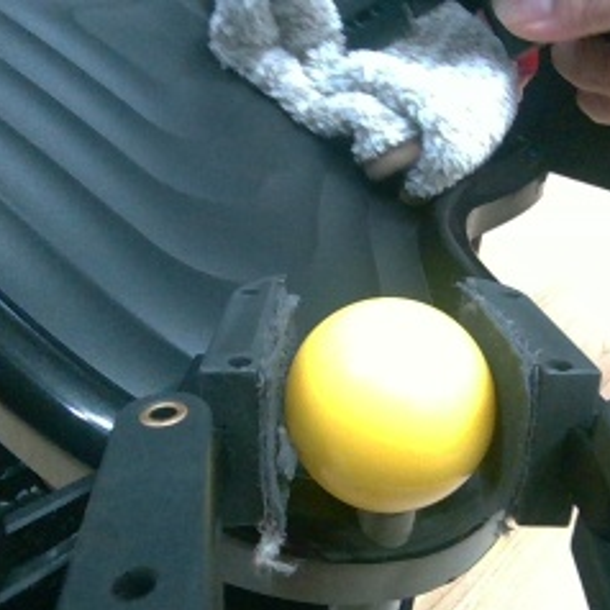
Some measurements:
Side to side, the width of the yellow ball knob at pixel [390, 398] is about 3.3 cm.
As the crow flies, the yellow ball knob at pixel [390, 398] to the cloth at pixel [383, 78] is 14.6 cm.
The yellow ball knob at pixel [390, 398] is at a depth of 7.9 cm.
